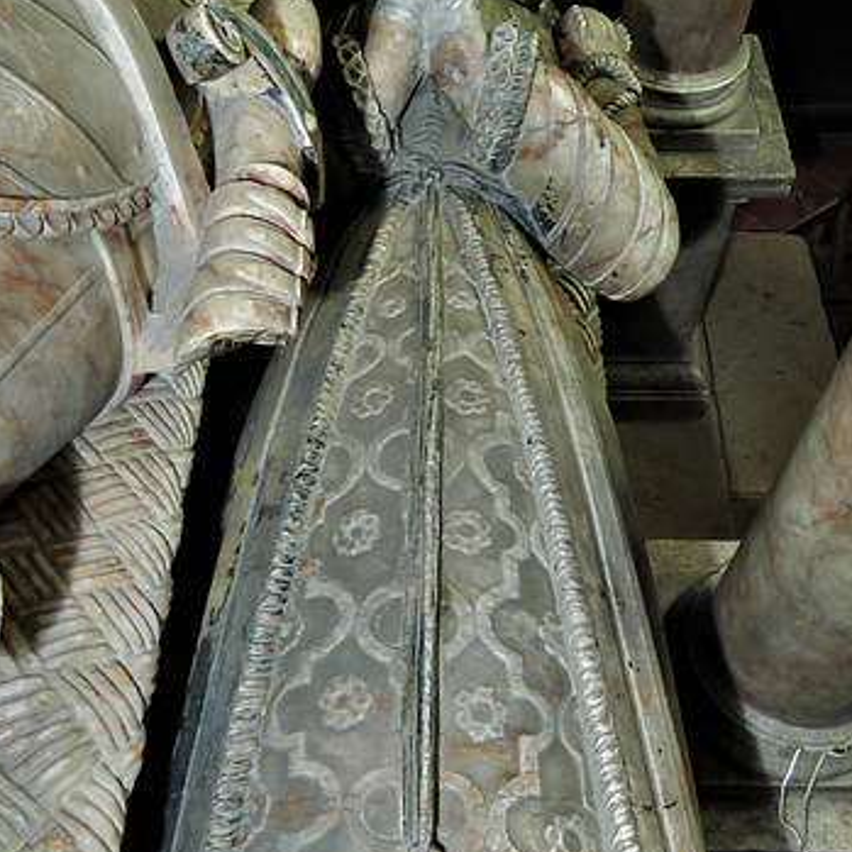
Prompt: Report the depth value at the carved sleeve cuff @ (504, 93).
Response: roughly 1.89 m

